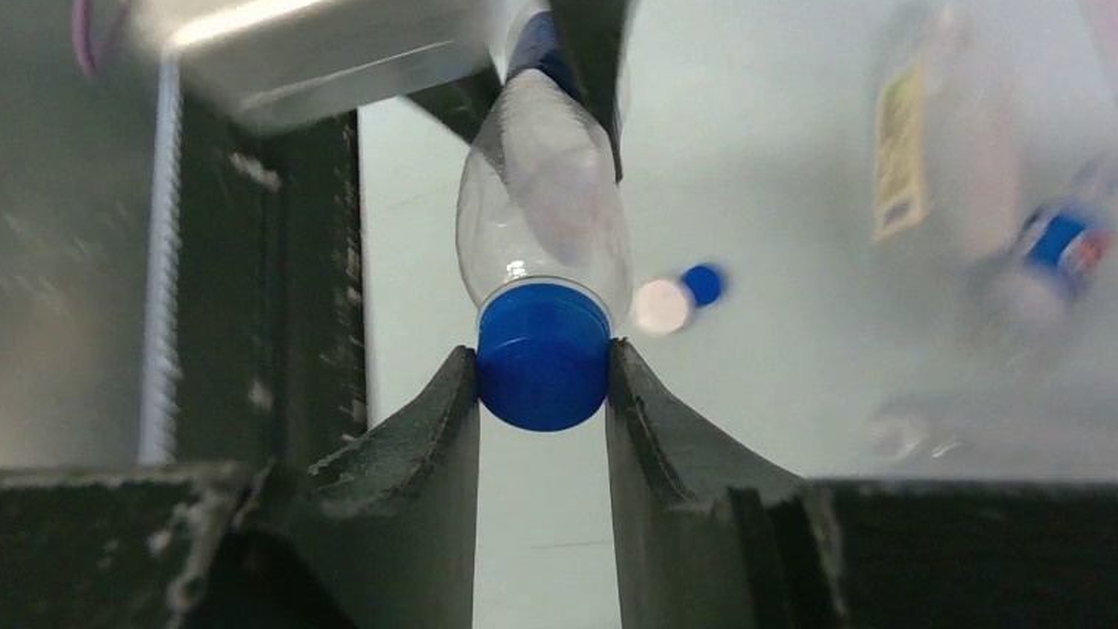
Prompt: How wide is the white cap @ <660, 299>, so I know how far to open the claw in meters?
Response: roughly 0.043 m

Prompt: Determine the physical width of the bottle @ <539, 213>. Use meters.
Response: roughly 0.045 m

Prompt: Which one is closer to the lens, the blue cap @ <544, 328> or the bottle @ <539, 213>, in this image?
Response: the blue cap

